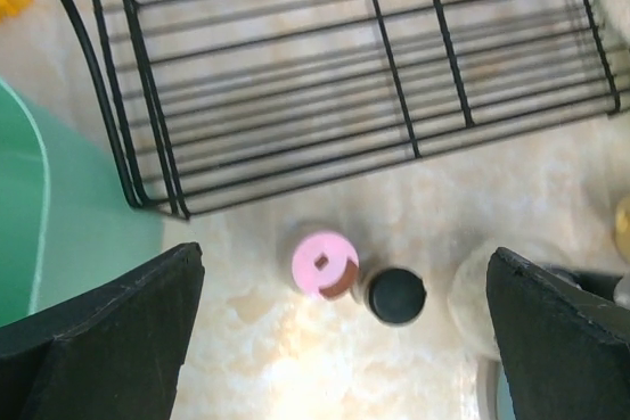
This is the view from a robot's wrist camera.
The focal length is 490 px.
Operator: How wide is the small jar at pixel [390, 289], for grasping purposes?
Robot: Approximately 4.3cm.
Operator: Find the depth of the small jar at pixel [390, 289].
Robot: Approximately 34.3cm.
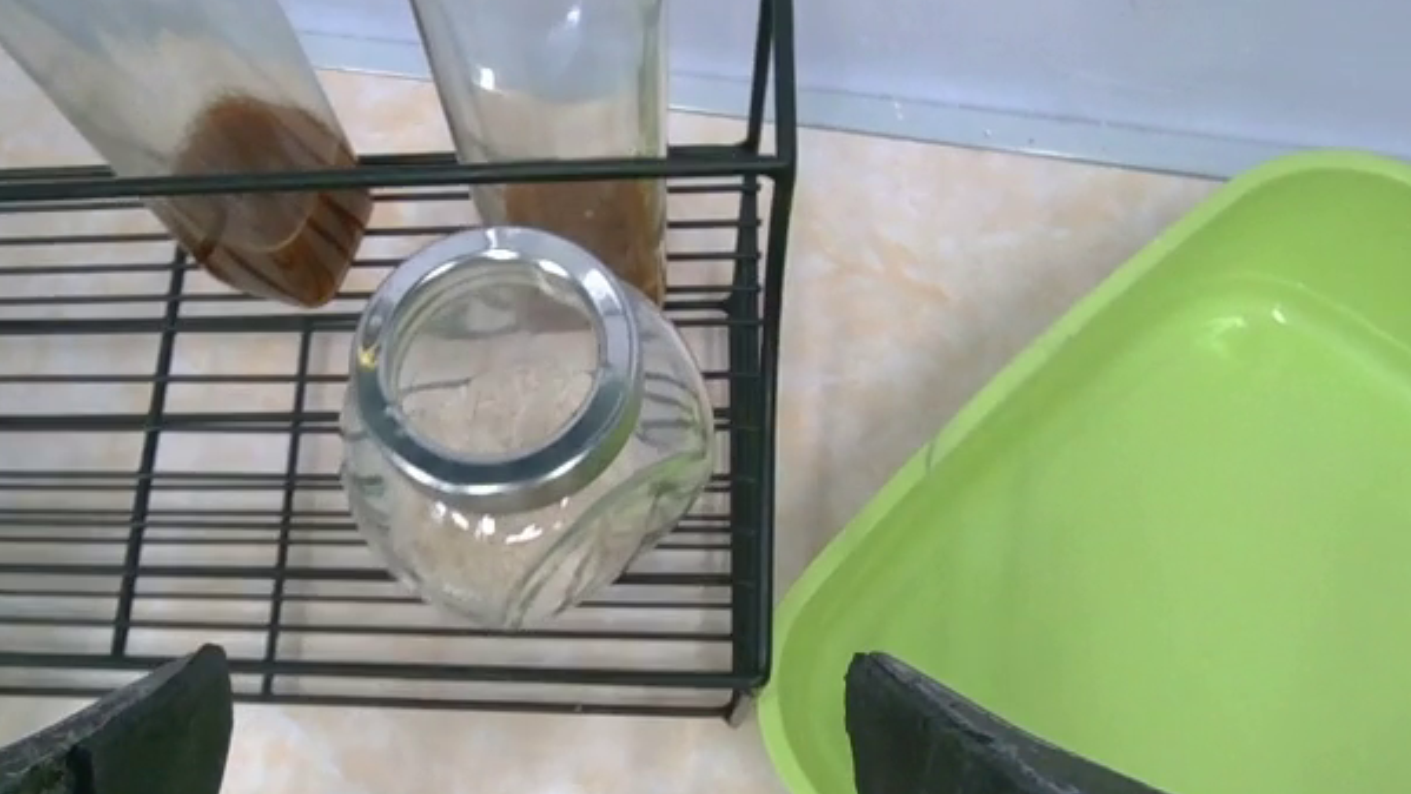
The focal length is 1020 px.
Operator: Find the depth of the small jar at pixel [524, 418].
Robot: Approximately 23.5cm.
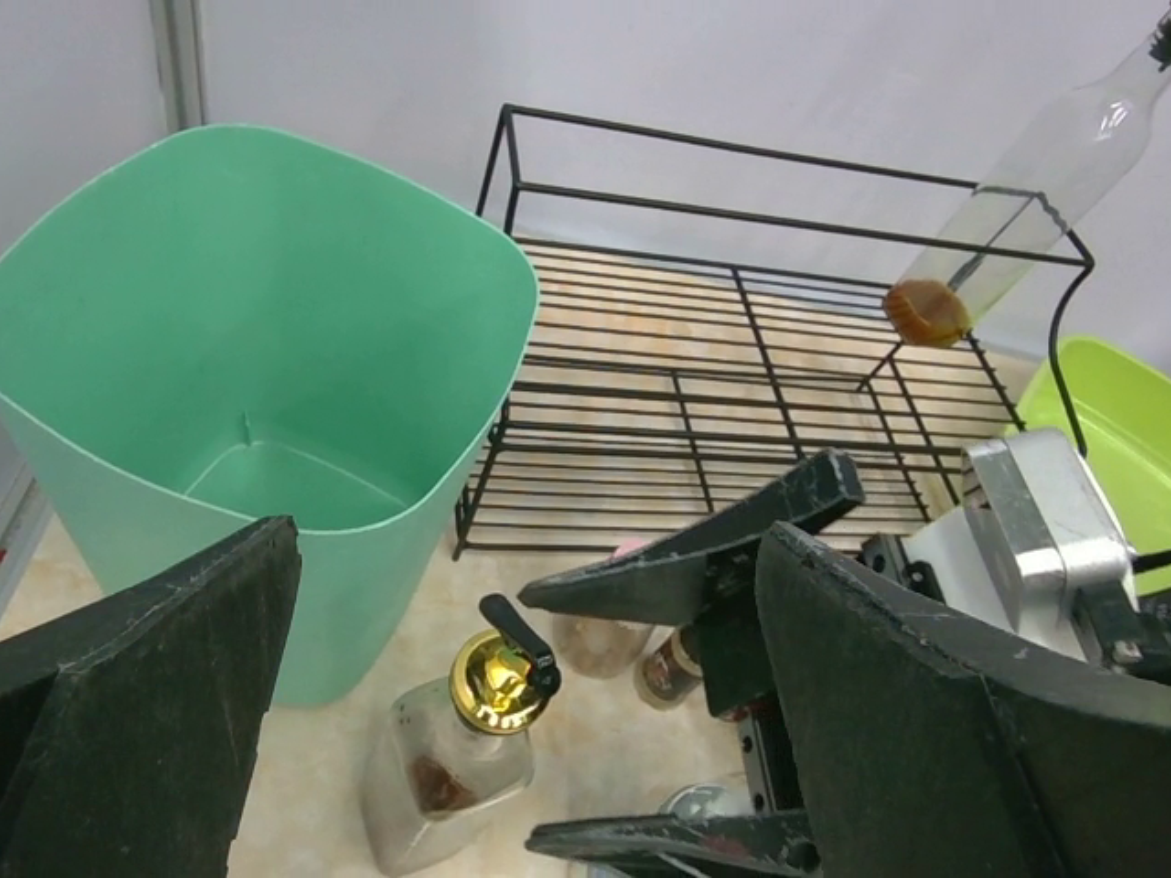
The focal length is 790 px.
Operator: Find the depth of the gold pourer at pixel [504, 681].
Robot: Approximately 26.2cm.
